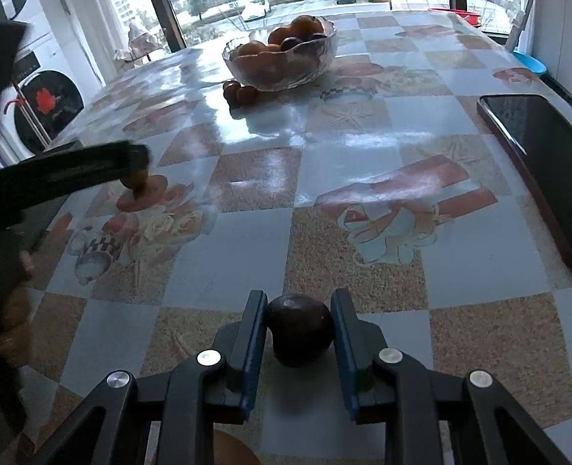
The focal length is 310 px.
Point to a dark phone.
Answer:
[557,173]

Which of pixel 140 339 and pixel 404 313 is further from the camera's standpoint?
pixel 140 339

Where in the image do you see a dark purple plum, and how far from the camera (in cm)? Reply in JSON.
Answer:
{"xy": [301, 329], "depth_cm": 10.5}

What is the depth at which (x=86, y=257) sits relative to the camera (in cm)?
19.6

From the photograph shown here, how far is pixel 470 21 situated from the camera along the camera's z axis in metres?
1.046

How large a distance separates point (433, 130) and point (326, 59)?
0.466 ft

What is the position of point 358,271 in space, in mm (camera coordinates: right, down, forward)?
(34, 18, 139)

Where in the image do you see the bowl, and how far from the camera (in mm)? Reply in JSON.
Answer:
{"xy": [281, 57], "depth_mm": 249}

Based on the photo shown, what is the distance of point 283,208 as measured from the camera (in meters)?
0.177

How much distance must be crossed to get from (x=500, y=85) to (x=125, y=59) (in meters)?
1.758

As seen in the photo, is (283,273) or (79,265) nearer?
(283,273)

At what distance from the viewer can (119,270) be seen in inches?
7.01

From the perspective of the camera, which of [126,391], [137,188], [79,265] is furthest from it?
[137,188]

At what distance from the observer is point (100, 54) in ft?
4.530

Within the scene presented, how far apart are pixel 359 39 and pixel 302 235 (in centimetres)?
34.4

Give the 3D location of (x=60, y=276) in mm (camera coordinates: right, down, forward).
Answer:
(-179, 36, 191)

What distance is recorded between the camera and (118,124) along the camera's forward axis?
36.2 cm

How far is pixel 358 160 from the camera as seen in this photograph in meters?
0.189

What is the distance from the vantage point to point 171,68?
48.5 centimetres

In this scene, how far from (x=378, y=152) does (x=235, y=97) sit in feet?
0.549
